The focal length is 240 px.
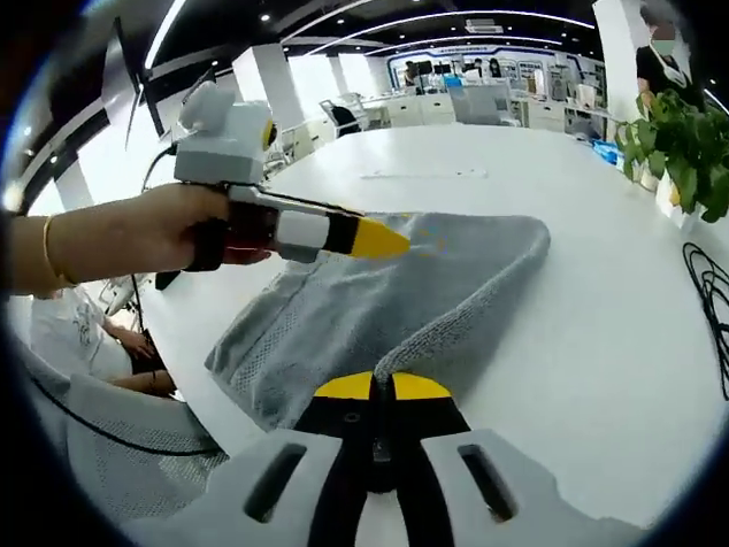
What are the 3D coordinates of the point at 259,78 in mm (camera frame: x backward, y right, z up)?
(-2982, -1942, 3443)

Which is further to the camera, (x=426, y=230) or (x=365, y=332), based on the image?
(x=426, y=230)

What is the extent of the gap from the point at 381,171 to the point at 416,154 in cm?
13.8

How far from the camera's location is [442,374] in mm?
179

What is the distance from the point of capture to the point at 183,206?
11.9cm

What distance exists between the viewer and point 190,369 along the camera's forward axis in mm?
258

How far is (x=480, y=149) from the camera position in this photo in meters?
0.55

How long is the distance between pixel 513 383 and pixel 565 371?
5.4cm

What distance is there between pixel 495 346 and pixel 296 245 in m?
0.19

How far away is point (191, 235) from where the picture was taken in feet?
0.45

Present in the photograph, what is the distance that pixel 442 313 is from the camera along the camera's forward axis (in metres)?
0.23

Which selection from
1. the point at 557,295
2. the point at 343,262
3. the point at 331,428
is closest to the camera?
the point at 331,428

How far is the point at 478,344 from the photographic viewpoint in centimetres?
19.0

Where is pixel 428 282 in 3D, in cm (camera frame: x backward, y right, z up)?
(-26.6, 7.1, -1.0)

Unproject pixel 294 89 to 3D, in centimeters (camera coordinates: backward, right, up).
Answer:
(-369.7, -145.5, 368.2)

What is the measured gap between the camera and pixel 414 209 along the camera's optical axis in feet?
1.29

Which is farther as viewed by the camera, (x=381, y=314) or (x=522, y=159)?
(x=522, y=159)

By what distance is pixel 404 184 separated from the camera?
477 mm

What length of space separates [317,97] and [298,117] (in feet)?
3.20

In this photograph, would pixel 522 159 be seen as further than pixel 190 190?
Yes

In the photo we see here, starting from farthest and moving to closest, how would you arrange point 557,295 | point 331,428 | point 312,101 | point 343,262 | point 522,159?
point 312,101 > point 522,159 > point 343,262 > point 557,295 > point 331,428

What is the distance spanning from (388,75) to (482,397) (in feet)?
24.64

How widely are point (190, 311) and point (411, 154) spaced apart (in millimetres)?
661
